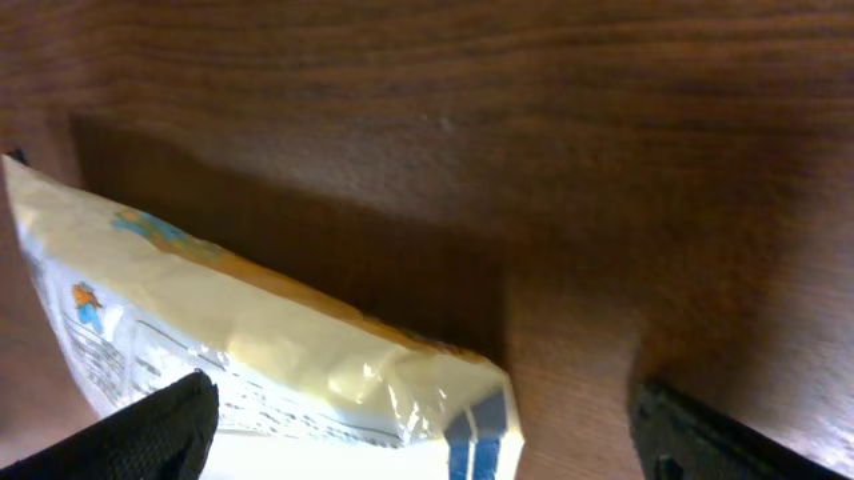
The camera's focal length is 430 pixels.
Question: Give the end-effector-frame move to the packet, all three parts.
Answer: 15mm left / 5mm down / 3mm forward

